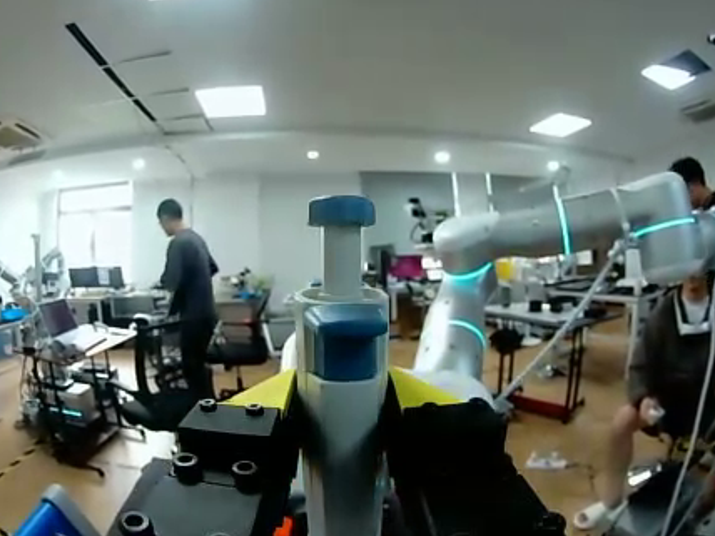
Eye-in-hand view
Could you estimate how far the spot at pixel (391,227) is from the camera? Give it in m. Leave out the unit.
5.66

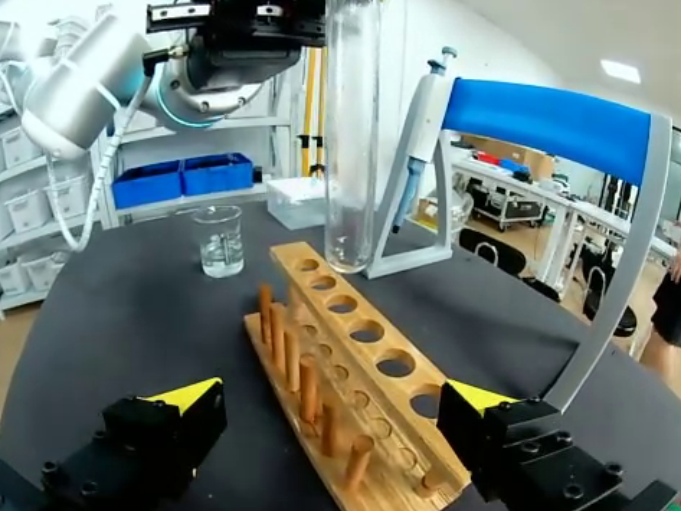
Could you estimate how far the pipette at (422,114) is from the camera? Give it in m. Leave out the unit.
0.30

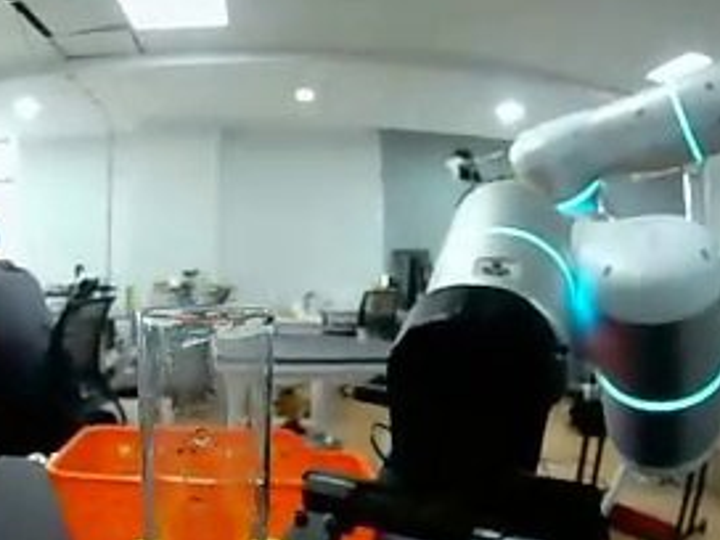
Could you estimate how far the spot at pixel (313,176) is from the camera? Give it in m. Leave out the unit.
5.39

